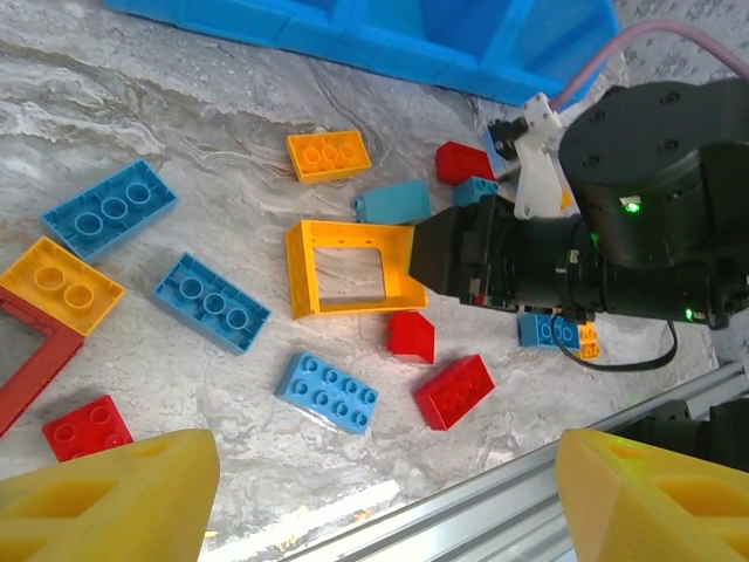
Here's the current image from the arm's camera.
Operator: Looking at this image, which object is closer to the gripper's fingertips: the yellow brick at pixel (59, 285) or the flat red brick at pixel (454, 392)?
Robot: The yellow brick
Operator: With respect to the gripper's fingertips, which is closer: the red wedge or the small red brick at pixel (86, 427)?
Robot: The small red brick
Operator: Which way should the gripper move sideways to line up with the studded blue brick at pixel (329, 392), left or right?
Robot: Left
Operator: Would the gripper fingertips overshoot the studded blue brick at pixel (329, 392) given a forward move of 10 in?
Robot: Yes
